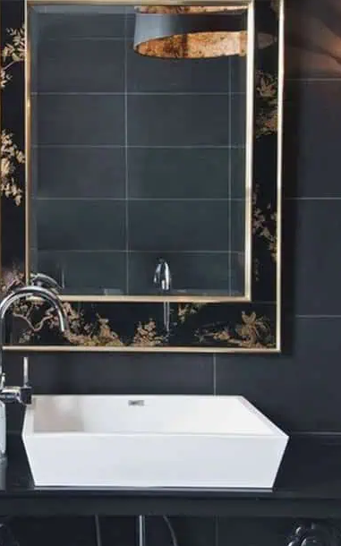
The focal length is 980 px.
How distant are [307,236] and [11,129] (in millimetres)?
792

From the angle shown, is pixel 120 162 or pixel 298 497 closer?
pixel 298 497

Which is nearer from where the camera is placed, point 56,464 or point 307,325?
point 56,464

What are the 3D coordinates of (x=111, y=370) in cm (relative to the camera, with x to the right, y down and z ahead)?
(-15, 25, 248)

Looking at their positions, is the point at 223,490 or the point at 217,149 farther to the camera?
the point at 217,149

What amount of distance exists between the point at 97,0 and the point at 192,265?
2.29 feet

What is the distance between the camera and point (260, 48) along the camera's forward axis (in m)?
2.44

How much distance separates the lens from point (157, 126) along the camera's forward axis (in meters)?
2.46

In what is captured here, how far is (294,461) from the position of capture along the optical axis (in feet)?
7.32

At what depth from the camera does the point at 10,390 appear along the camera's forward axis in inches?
85.7

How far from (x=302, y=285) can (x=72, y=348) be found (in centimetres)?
60

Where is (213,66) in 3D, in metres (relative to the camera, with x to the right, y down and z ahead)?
(0.11, -0.52, 2.46)

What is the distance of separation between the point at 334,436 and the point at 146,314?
572mm

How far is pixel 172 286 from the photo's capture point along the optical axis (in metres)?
2.47

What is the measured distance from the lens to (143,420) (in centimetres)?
238

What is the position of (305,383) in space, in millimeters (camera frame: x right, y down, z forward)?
(342, 280, 2501)

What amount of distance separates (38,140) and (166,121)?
32cm

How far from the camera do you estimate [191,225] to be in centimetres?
247

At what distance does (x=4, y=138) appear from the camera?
2432mm

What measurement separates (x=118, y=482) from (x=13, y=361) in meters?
0.63

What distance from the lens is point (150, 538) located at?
8.15 ft
